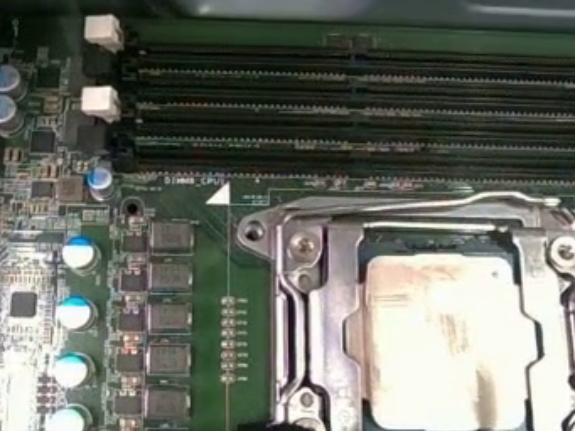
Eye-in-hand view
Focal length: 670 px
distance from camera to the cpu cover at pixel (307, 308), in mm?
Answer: 170 mm
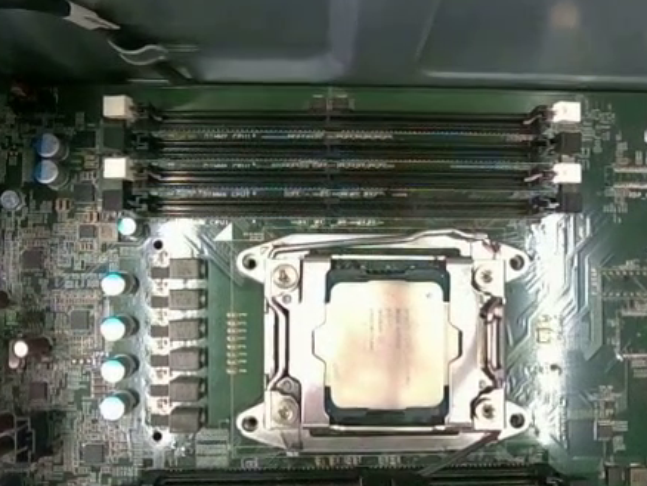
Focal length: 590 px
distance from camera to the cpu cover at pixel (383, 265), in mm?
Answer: 202 mm
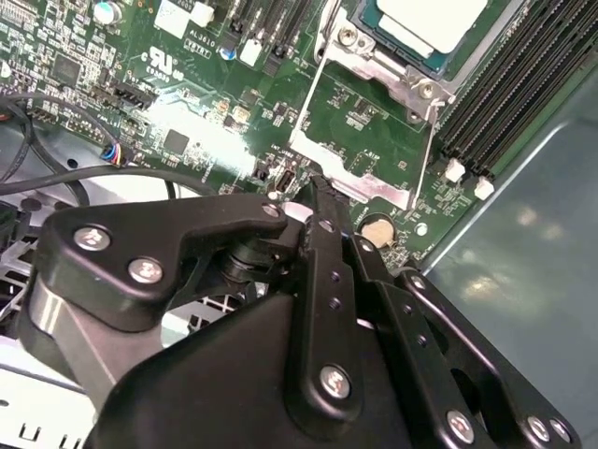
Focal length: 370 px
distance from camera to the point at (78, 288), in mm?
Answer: 64 mm
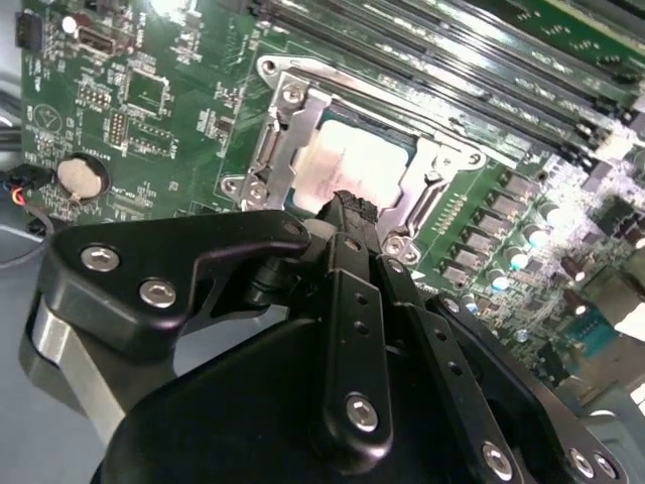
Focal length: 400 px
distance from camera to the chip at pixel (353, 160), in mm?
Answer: 168 mm
